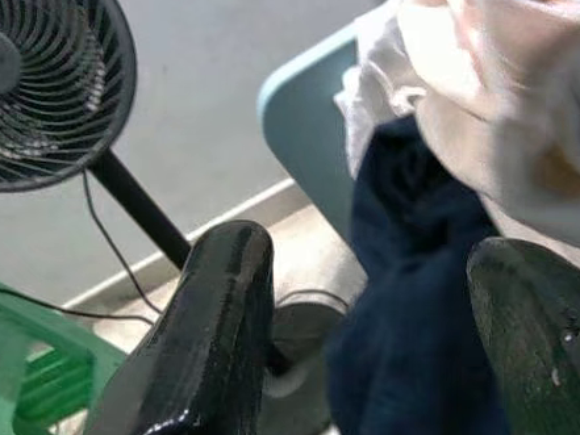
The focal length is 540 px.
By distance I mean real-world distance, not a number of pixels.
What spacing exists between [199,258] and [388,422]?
13.5cm

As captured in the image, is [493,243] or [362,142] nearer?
[493,243]

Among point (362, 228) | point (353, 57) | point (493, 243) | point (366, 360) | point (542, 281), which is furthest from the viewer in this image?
point (353, 57)

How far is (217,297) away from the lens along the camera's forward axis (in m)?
0.07

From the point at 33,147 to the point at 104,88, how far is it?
0.323ft

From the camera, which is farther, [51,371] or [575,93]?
[51,371]

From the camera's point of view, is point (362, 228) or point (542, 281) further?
point (362, 228)

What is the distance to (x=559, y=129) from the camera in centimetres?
9.0

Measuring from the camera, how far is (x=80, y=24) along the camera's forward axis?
0.55 m

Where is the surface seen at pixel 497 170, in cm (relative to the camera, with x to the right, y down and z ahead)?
(4.2, -0.9, 10.3)

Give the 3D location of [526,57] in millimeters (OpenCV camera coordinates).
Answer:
(38, -26, 83)

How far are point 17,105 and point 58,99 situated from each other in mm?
39

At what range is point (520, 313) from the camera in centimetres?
7.8

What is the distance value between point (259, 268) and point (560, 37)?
59 mm

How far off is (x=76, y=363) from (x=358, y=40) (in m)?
0.77

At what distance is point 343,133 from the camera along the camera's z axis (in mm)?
385

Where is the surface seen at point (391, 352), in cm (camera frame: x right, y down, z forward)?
(3.7, 5.0, 19.2)

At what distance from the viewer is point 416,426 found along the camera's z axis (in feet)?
0.59

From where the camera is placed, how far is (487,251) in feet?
0.31

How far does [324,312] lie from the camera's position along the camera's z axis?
1.03 m

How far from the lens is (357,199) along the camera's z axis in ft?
0.97

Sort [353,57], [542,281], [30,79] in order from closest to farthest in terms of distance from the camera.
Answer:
[542,281]
[353,57]
[30,79]

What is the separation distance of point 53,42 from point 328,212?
344 mm
